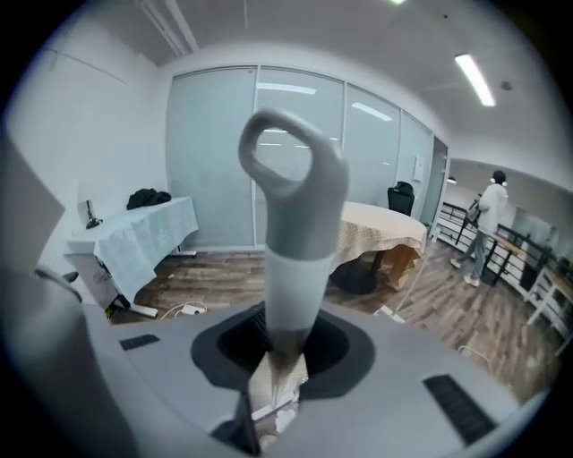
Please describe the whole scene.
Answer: A wide, round camera view shows a room with white walls, frosted glass panels and bright ceiling lights. A grey and white handle-like object with a loop at the top stands up in the middle foreground, with covered tables behind it. A person in a light top stands on the right near some white shelves or drawers.
camera to the spot at (291, 224) distance pls
Give it in mm.
Answer: 67 mm
Tell me how far it is between the spot at (313, 284) and the spot at (291, 224). Give it in mm.
Answer: 35 mm
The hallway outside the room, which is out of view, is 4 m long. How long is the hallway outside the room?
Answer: 4 m
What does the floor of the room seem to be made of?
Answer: The floor seems to be made of wood or wood-look planks.
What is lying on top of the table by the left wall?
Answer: A dark, crumpled bundle that looks like cloth or a bag.
